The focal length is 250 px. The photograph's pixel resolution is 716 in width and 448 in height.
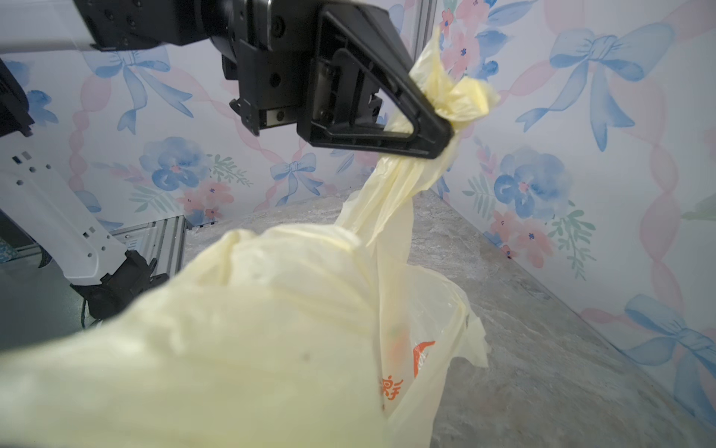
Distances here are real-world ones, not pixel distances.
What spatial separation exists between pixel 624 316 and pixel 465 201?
1.174 ft

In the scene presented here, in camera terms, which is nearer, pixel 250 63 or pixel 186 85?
pixel 250 63

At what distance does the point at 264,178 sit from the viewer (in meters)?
0.736

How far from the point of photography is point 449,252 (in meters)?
0.591

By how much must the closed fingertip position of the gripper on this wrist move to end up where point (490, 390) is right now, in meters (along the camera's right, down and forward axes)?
(0.229, 0.188, 0.290)

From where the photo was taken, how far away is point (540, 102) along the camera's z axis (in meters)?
0.465

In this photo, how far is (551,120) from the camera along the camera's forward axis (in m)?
0.455

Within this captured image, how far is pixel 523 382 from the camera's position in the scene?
393 mm

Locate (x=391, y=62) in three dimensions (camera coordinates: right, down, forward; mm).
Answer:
(22, -69, 114)

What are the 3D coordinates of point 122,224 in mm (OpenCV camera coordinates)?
(-587, 1, 669)

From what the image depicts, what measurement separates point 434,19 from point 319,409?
32.04 inches

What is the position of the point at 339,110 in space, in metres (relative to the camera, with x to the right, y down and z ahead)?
(-0.002, -0.060, 0.141)

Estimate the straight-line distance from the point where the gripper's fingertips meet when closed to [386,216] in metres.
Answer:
0.082

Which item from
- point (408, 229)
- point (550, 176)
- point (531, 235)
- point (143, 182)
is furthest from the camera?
point (143, 182)

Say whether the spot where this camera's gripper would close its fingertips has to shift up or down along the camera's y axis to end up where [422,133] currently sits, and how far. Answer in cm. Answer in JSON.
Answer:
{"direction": "up", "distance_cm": 9.1}

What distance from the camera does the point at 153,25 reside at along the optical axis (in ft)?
0.526

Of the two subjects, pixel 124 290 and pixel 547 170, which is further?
pixel 547 170

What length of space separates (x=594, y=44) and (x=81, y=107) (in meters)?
0.922

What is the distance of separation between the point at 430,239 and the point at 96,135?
0.786m

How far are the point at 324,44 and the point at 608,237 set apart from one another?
0.558 meters

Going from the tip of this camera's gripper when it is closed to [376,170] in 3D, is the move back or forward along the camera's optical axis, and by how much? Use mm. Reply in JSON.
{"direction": "forward", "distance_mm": 52}

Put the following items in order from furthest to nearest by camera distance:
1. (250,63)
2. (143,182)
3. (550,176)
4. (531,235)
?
(143,182) → (531,235) → (550,176) → (250,63)

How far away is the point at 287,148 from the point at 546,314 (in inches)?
27.33

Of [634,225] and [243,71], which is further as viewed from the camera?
[634,225]

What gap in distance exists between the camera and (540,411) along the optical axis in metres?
0.365

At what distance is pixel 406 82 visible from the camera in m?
0.113

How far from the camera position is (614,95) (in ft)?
1.232
